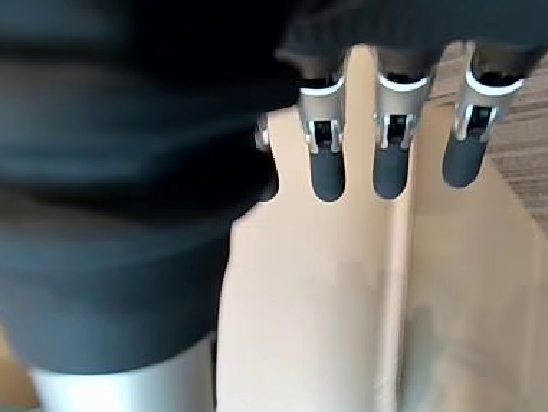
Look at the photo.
> Of the surface at x=432, y=281 and the surface at x=279, y=103, which sits deeper in the scene? Use a full sentence.
In this photo, of the surface at x=432, y=281 and the surface at x=279, y=103, the more distant one is the surface at x=432, y=281.
> Pick the nearer of the surface at x=427, y=30 and the surface at x=453, y=330. Use a full sentence.
Of the surface at x=453, y=330 and the surface at x=427, y=30, the one nearer the lens is the surface at x=427, y=30.
> How far apart, point to point, are the surface at x=279, y=103 and the surface at x=432, y=281? Use a full sentence.
Between the surface at x=279, y=103 and the surface at x=432, y=281, the distance is 24.1 cm.
> Tell me the distance between the camera and the surface at x=396, y=5. Use a full sentence.
In this image, the depth of the surface at x=396, y=5 is roughly 7.6 cm.
> Can you tell how far the surface at x=186, y=333 is from the camera? Tell me briefly.
The surface at x=186, y=333 is at a depth of 6.9 cm.
> is the surface at x=325, y=104 further away than 24 cm from cam
Return a boolean.
False
> Checking: how far is the surface at x=427, y=30 from the surface at x=396, y=5? Use a full sentence.
Between the surface at x=427, y=30 and the surface at x=396, y=5, the distance is 1.1 cm.
